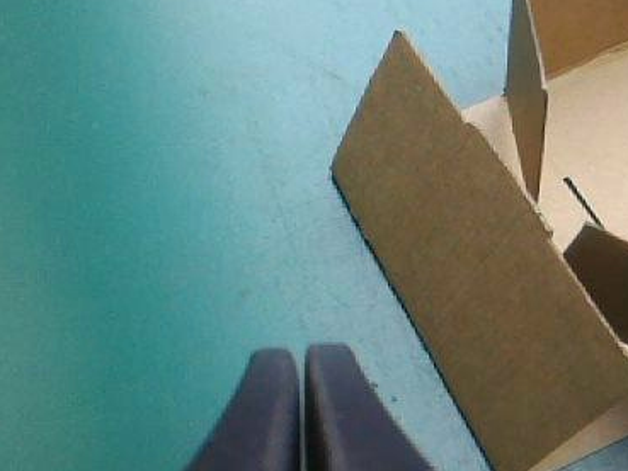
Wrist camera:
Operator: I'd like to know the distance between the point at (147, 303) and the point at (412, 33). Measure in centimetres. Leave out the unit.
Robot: 22.5
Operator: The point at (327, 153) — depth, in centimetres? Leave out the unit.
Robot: 46.5
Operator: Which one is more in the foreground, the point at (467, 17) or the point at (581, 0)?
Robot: point at (581, 0)
